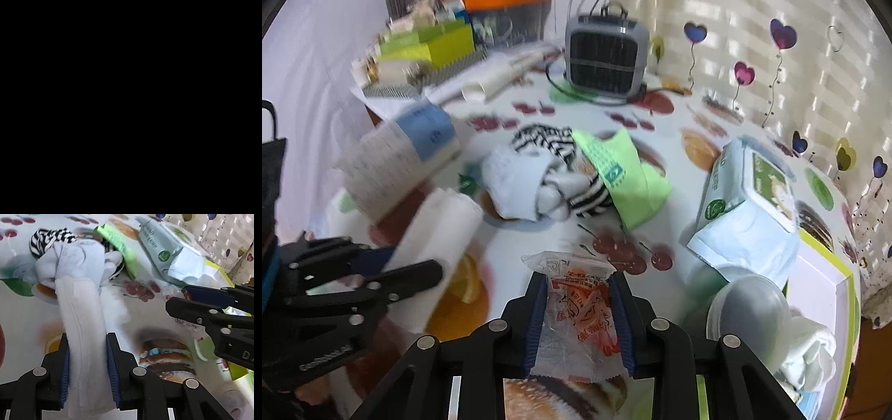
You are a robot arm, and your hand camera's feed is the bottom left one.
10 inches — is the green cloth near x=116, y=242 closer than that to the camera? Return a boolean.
True
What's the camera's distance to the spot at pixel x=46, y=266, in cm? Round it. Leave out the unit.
16
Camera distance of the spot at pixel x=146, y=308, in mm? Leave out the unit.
240
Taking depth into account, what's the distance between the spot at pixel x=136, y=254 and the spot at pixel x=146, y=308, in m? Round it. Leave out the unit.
0.13
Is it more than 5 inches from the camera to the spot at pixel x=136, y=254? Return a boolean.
True
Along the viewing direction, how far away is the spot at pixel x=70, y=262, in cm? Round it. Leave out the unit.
16
